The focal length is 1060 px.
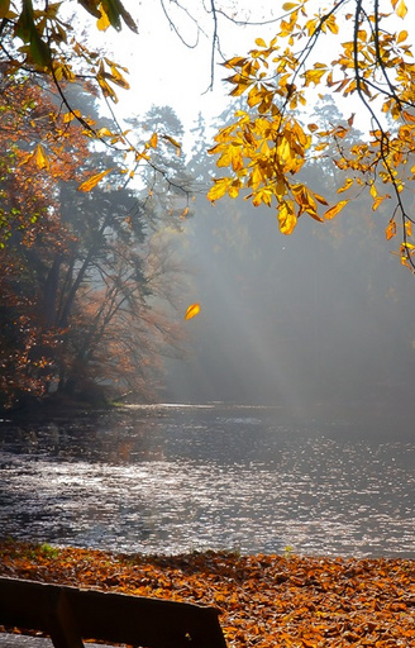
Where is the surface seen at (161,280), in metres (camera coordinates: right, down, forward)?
(-1.83, -1.74, 41.67)

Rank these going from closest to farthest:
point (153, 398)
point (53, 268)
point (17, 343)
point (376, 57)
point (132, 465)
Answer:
point (376, 57)
point (132, 465)
point (17, 343)
point (53, 268)
point (153, 398)

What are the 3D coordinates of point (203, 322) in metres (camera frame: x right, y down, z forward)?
(-0.30, -0.15, 66.29)

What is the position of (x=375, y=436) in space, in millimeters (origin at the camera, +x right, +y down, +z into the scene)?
(4806, 3193, 31221)

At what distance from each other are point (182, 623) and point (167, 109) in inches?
2288

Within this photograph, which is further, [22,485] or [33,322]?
[33,322]

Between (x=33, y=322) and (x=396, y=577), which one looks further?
(x=33, y=322)

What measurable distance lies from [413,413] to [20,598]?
4186cm

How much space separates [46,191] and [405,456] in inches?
409

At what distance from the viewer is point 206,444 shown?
2622 cm

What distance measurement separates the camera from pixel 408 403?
5054cm

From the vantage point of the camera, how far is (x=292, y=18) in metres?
5.49

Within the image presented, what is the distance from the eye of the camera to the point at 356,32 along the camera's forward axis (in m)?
5.68

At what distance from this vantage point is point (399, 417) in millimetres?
41509

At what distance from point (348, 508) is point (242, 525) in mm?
2679

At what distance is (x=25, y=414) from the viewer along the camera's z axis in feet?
95.0

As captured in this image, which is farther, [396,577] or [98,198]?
[98,198]

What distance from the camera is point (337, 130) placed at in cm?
607

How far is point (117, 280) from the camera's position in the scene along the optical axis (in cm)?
3393

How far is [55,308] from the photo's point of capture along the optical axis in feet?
109

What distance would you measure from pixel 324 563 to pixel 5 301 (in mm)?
15409

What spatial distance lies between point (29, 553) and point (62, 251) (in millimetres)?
22321

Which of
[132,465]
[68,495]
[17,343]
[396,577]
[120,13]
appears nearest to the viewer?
[120,13]
